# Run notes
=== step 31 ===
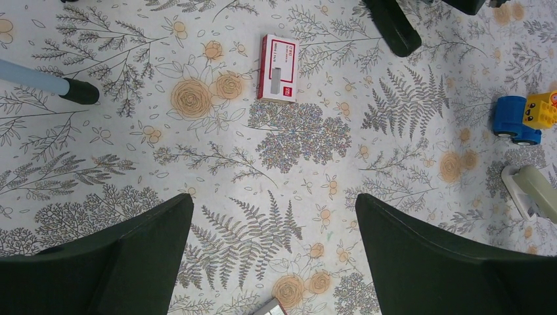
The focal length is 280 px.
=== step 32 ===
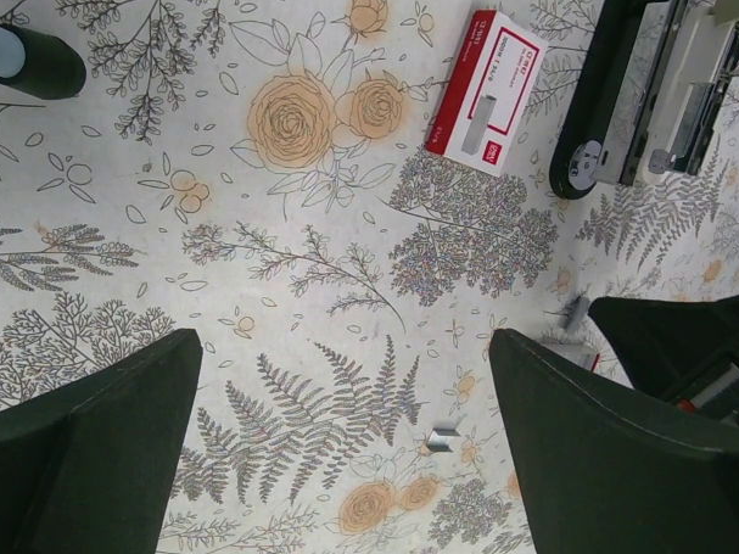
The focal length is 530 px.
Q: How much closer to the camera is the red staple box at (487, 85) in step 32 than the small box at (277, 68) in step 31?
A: 5.6cm
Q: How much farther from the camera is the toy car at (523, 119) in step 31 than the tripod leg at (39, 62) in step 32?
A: 25.1cm
